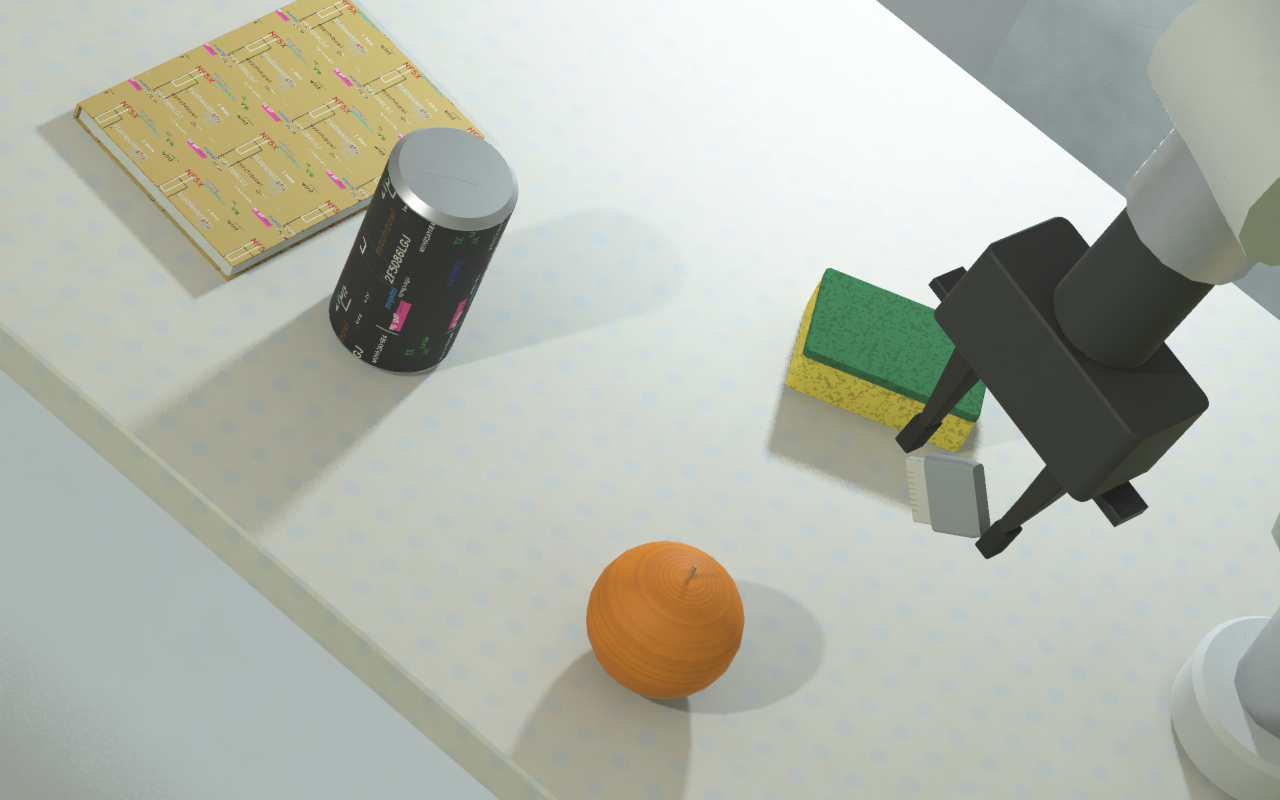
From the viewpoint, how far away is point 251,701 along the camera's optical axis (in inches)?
115.01

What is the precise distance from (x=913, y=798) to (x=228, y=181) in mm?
470

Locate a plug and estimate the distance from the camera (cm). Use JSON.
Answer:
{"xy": [949, 494], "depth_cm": 178.8}

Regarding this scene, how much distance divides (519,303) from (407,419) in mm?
108

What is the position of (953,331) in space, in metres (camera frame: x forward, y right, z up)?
(1.727, 0.131, 0.029)

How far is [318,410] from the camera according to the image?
2060mm

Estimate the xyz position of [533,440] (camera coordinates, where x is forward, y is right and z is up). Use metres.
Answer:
(2.092, -0.054, -0.020)

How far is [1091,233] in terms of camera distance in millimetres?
2317

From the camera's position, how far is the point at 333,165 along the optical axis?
2149 millimetres

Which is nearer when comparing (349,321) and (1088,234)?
(349,321)

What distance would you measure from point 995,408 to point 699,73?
25.8 centimetres

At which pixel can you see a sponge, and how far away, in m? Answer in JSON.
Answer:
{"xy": [877, 357], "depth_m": 2.158}

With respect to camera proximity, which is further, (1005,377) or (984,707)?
(984,707)

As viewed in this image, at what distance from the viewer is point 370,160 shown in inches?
85.02

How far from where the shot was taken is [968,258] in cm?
227.3

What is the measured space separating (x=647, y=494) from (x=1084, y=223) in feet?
1.195

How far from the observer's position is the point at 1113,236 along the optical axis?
5.442ft

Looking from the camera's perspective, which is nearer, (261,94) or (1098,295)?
(1098,295)

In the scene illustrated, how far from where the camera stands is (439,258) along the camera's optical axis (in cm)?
201.8
